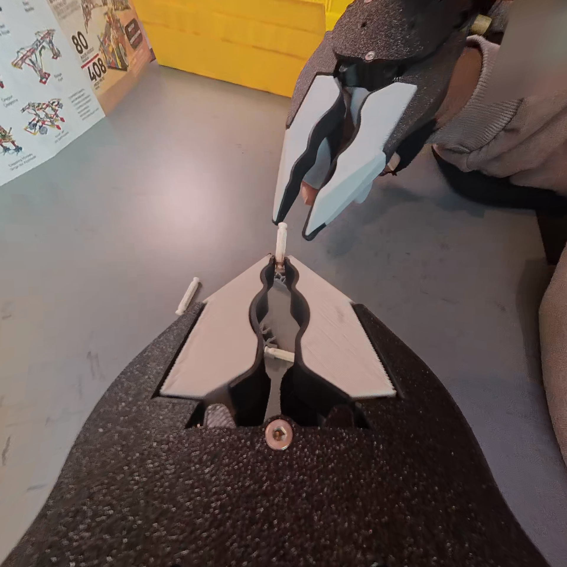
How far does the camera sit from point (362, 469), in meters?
0.047
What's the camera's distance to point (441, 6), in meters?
0.133
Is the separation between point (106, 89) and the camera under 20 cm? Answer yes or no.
no
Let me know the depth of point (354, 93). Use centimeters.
16.8
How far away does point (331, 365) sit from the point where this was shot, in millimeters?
72
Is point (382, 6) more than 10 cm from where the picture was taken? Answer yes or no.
yes
